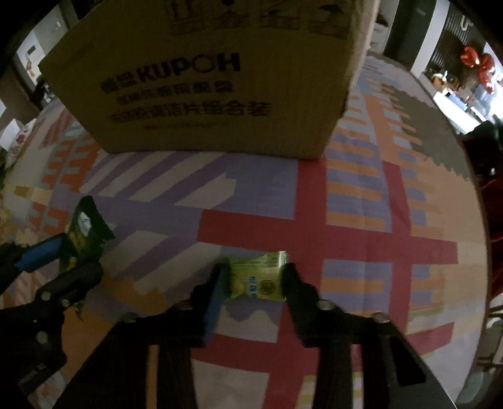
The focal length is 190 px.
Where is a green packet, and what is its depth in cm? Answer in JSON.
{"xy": [255, 277], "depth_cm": 11.4}
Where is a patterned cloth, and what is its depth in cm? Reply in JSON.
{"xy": [379, 223], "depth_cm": 13.6}
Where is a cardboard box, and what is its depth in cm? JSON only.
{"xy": [228, 75], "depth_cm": 8.4}
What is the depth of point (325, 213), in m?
0.141
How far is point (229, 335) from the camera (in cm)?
11.3
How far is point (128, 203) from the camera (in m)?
0.150
